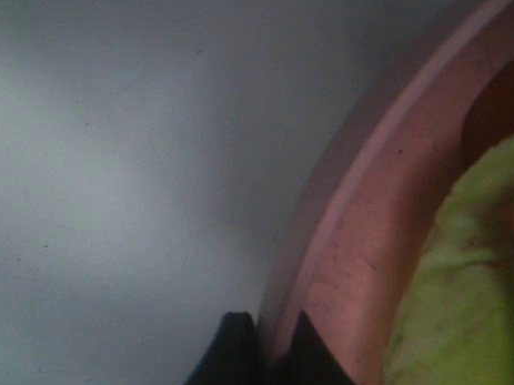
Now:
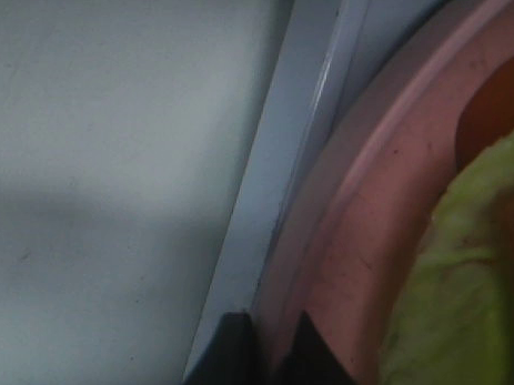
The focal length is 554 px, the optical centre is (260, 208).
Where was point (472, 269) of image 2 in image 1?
moved
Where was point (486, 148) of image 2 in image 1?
moved
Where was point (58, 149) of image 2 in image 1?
hidden
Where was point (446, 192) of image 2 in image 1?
moved
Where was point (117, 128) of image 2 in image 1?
hidden
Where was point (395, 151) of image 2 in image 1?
moved
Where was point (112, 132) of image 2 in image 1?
hidden
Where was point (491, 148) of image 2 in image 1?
moved
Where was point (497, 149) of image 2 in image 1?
moved
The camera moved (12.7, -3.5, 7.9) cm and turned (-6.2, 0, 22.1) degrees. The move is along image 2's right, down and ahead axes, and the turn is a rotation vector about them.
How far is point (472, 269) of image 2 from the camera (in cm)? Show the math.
In image 1: it moved, so can't triangulate
Depth ≈ 11.7 cm
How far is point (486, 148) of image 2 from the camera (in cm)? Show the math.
In image 1: it moved, so can't triangulate
Depth ≈ 11.4 cm
